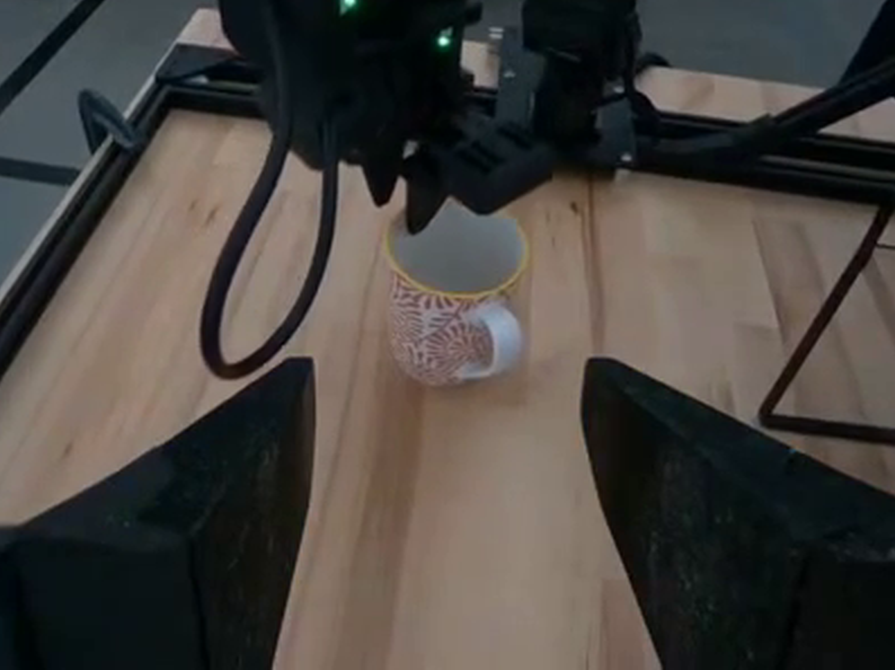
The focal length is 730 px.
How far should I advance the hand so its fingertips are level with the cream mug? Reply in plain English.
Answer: Around 11.6 inches forward.
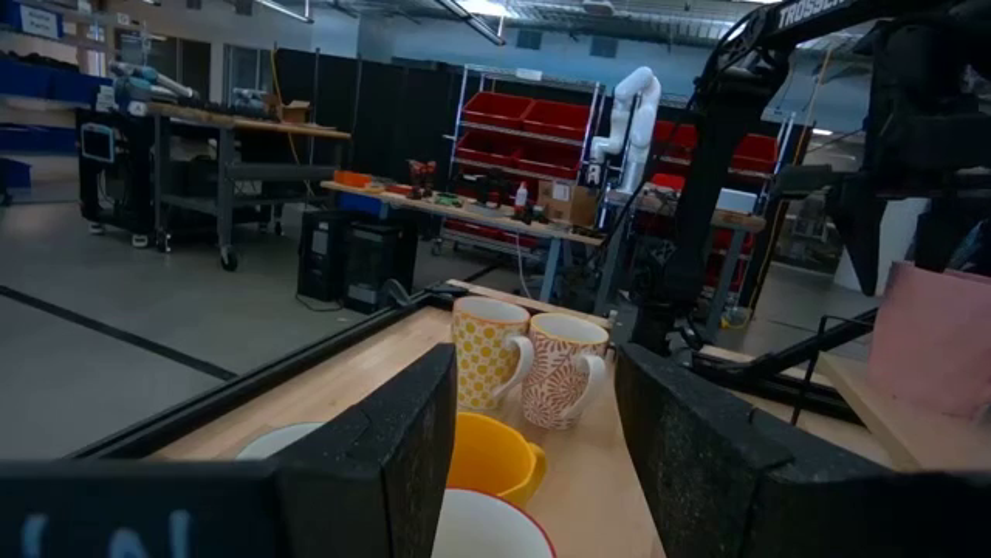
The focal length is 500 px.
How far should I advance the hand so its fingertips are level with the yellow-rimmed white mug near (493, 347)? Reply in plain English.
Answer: Around 14.8 inches forward.
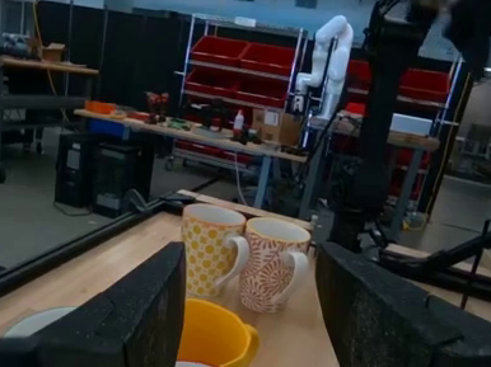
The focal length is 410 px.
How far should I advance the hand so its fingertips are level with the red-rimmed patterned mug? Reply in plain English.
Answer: Around 14.0 inches forward.
